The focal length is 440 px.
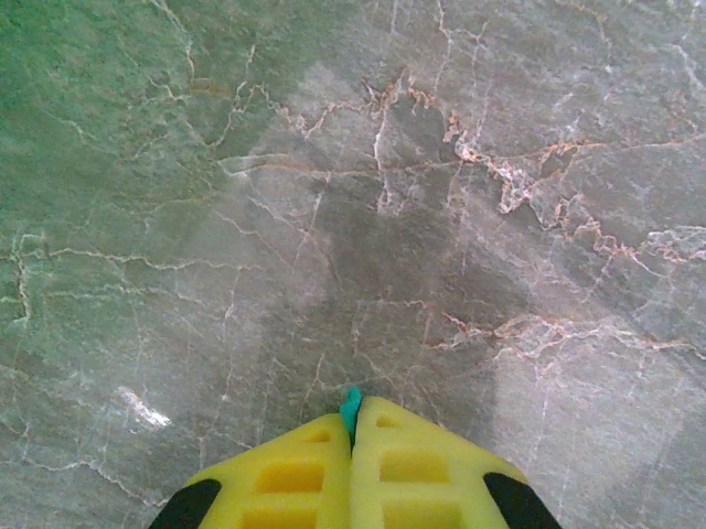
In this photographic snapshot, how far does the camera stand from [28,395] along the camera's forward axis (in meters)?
0.10

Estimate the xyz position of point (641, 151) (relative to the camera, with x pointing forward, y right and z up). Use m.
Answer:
(0.086, 0.059, 0.023)

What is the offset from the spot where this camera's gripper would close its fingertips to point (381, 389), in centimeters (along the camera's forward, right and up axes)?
(0.2, 0.6, 0.7)

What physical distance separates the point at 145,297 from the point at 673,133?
0.378ft

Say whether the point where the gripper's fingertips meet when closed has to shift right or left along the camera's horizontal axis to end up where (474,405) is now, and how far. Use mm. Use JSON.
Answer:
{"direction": "right", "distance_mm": 27}

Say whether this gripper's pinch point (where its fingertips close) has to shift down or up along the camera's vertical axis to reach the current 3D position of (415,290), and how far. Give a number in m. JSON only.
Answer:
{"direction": "up", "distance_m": 0.029}

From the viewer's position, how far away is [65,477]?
4.09 inches

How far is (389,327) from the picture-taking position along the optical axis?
0.308ft

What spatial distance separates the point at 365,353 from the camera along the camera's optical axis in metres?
0.10

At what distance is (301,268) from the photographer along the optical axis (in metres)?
0.09

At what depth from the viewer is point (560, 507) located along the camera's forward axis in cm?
9.6

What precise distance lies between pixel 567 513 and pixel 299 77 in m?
0.11

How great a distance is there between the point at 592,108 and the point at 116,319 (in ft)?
0.36

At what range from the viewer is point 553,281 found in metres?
0.09

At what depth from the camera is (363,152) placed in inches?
3.52

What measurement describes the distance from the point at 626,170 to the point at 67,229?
11.9 cm

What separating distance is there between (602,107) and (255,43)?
0.07 metres

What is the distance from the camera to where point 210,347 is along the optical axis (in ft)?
0.32

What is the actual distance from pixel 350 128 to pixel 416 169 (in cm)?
1.6

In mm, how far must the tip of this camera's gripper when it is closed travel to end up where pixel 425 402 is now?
17

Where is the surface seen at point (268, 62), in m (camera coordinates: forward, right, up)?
(0.088, -0.016, 0.042)

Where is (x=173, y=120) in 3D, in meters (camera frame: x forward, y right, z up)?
(0.091, -0.037, 0.031)
